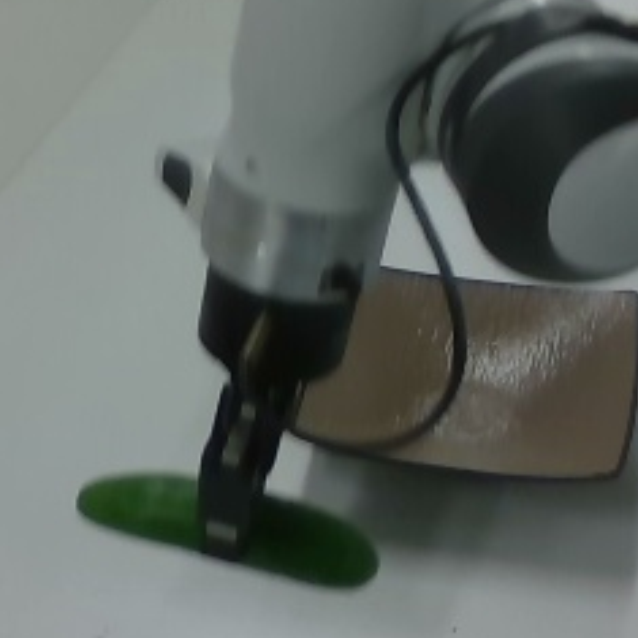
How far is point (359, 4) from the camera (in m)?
0.68
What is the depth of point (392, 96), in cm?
70.7
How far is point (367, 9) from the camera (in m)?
0.68
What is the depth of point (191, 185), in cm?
79.7
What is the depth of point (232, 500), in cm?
81.1
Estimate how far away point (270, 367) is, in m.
0.79
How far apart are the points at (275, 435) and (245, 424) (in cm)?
2.9
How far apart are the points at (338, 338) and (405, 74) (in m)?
0.14
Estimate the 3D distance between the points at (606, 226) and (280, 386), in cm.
19.5
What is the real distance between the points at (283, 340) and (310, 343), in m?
0.01
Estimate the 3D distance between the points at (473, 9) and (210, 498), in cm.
26.5
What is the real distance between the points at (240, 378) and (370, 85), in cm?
16.8
